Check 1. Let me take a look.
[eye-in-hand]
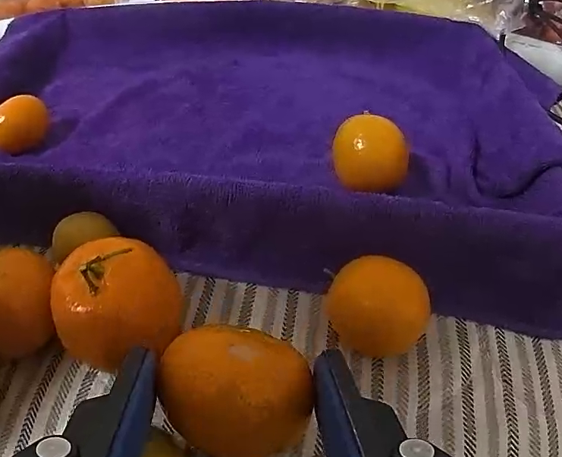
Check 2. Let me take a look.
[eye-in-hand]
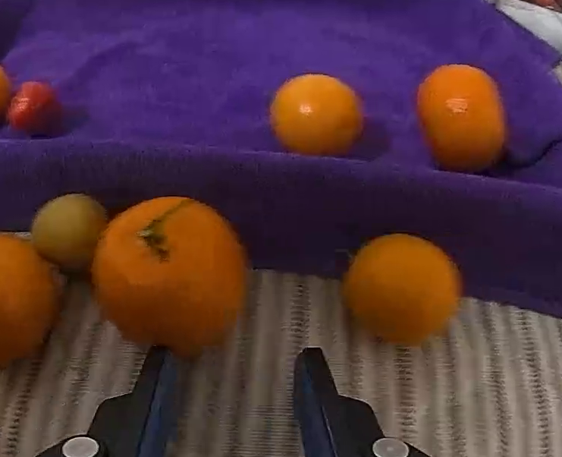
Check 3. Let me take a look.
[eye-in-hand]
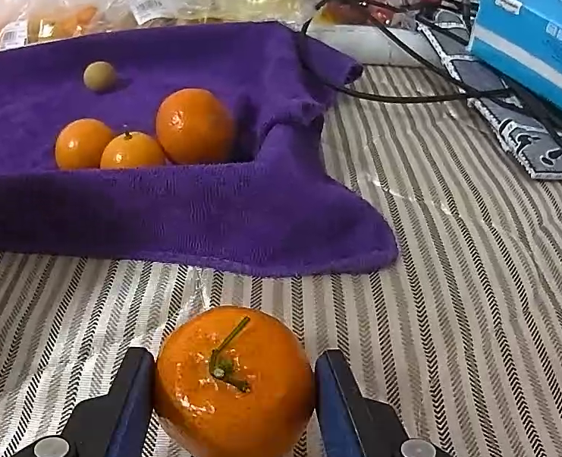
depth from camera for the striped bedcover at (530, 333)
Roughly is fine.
16 centimeters

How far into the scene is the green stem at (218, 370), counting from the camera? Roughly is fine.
10 centimeters

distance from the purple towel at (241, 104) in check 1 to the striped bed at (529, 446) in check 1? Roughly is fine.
22 centimeters

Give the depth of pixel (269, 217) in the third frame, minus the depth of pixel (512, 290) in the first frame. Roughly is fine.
3 centimeters

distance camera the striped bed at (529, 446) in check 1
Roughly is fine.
13 centimeters

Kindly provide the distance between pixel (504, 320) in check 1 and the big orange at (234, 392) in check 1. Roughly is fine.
11 centimeters

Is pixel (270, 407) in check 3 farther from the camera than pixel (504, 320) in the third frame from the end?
No

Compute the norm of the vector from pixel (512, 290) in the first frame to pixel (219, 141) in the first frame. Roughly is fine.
15 centimeters

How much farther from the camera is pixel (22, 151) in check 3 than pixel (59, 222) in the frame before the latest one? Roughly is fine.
13 centimeters

